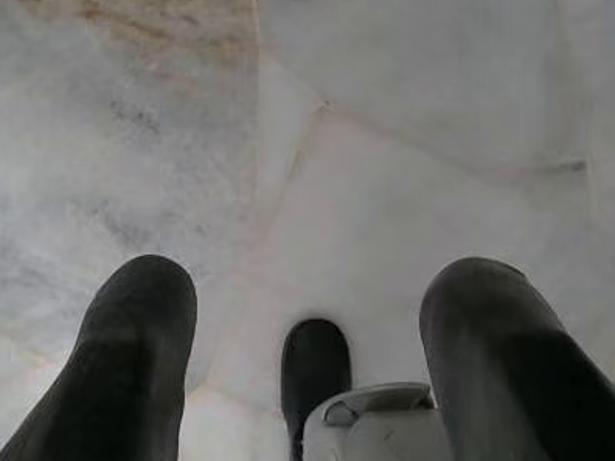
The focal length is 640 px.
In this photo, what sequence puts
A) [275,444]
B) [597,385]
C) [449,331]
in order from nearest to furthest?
[597,385] < [449,331] < [275,444]

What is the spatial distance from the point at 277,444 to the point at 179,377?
58.2 centimetres

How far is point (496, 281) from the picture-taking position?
9.7 centimetres

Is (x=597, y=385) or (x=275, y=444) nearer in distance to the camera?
(x=597, y=385)

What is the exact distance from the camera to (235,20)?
67.0 centimetres

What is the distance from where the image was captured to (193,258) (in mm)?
646

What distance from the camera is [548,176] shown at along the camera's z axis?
0.69 meters

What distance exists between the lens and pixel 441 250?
2.190ft

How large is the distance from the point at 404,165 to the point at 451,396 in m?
0.59

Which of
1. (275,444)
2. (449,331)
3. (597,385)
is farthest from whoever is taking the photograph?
(275,444)

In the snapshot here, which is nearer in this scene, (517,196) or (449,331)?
(449,331)

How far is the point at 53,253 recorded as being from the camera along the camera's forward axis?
25.14 inches

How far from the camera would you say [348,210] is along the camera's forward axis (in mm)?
662

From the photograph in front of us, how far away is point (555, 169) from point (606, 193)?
0.196ft

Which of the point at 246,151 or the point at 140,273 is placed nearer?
the point at 140,273

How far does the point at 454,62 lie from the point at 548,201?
0.18 m

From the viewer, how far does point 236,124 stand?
2.167ft

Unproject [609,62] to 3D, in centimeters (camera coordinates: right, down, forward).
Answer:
(31.7, -17.5, 70.0)

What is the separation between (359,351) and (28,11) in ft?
1.63

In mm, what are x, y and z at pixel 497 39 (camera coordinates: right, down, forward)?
(198, -199, 691)

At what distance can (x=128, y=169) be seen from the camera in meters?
0.65

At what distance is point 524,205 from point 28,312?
52.9 cm

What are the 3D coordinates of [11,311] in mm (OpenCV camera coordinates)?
(-308, 84, 631)
